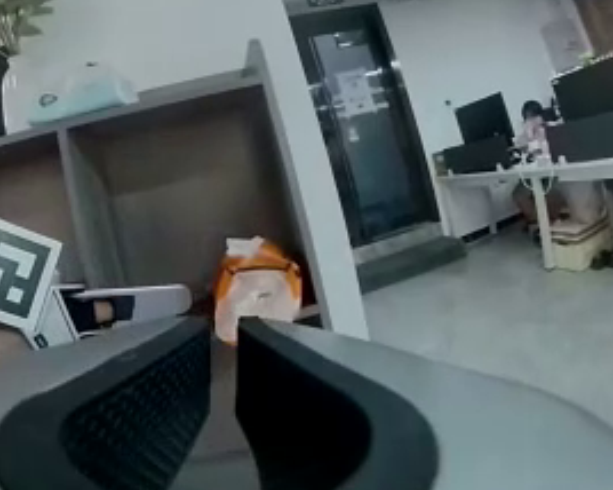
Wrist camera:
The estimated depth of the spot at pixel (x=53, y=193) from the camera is 431 millimetres.
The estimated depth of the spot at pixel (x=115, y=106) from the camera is 331 millimetres.
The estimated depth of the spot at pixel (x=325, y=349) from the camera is 105 millimetres.
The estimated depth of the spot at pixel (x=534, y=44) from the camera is 3370 millimetres.
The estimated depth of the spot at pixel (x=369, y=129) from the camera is 3174 millimetres.
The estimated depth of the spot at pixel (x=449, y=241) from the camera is 3206 millimetres.
